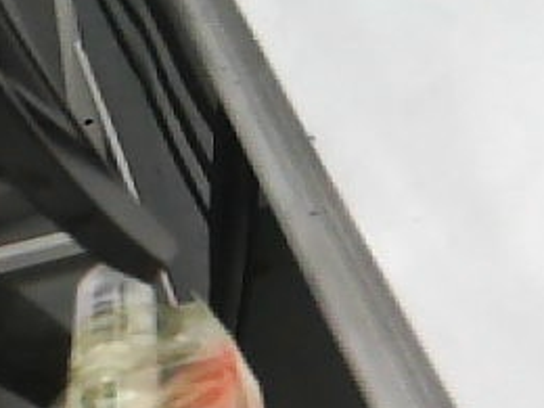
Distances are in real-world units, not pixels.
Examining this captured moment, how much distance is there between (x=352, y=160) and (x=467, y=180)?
40 millimetres

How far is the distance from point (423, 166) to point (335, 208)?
0.095ft

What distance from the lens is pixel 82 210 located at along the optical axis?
15.5 cm

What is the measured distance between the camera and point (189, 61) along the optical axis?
383 millimetres

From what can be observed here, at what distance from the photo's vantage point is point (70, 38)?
3.542 ft

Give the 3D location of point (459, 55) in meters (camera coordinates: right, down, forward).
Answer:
(0.050, -0.040, 0.293)

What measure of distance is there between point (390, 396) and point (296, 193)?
73 mm

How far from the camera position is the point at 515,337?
0.841 feet

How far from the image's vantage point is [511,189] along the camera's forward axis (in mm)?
270

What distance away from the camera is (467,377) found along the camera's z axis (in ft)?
0.857

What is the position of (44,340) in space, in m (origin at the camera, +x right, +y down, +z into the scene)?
(-0.037, 0.022, 0.165)

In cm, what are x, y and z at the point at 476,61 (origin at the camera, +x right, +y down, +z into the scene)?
(5.3, -3.7, 28.8)

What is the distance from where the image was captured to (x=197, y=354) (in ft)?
0.449

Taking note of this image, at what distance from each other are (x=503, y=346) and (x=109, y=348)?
0.146 m

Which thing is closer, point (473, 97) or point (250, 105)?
point (473, 97)

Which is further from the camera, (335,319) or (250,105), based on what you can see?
(250,105)

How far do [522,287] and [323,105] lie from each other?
92mm

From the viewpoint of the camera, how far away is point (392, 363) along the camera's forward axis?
0.273 m

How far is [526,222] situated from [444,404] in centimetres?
4.9

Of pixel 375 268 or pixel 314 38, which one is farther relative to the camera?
pixel 314 38

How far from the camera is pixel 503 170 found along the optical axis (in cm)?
27.3
